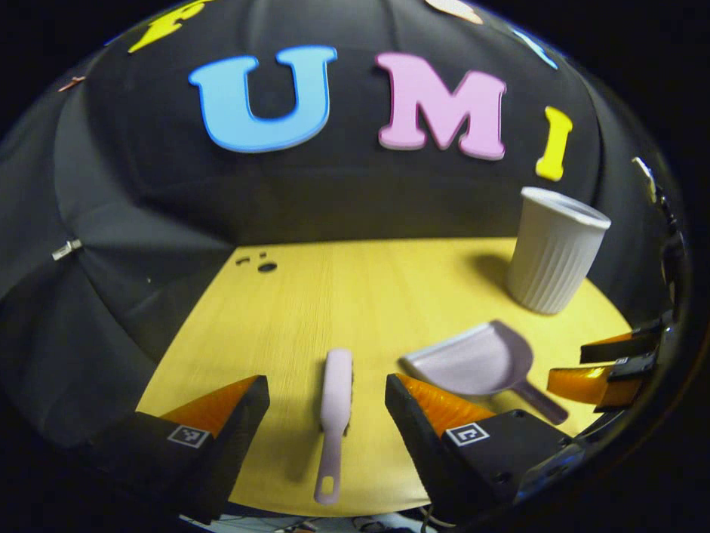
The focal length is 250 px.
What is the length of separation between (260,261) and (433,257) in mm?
409

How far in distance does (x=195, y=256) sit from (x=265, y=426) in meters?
0.566

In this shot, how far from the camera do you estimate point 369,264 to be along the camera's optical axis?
51.6 centimetres

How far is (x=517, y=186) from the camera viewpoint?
480mm

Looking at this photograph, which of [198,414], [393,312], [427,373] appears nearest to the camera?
[198,414]

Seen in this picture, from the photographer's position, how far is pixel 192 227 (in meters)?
0.536

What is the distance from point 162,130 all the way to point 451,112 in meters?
0.657

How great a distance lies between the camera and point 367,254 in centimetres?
55.5

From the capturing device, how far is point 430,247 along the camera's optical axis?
58.1cm

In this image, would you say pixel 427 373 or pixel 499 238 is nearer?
pixel 427 373

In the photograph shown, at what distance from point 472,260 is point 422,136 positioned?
1.076 ft

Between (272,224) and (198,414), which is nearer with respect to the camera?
(198,414)

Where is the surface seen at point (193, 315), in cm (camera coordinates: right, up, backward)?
(-30.1, -10.7, -37.2)

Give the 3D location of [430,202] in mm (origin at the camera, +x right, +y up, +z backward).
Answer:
(187, 174, -549)

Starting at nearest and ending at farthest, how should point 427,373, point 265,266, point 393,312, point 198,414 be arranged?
point 198,414 → point 427,373 → point 393,312 → point 265,266

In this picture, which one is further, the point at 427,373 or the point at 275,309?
the point at 275,309

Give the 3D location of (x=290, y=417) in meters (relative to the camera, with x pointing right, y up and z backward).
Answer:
(-0.067, -0.199, -0.222)

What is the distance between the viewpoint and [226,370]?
0.901 ft

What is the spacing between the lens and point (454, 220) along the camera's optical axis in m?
0.578

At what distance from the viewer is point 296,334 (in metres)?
0.346

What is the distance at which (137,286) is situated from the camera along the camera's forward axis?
535 millimetres

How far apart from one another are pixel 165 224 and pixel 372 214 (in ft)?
1.861

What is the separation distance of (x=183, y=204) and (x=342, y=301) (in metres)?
0.492
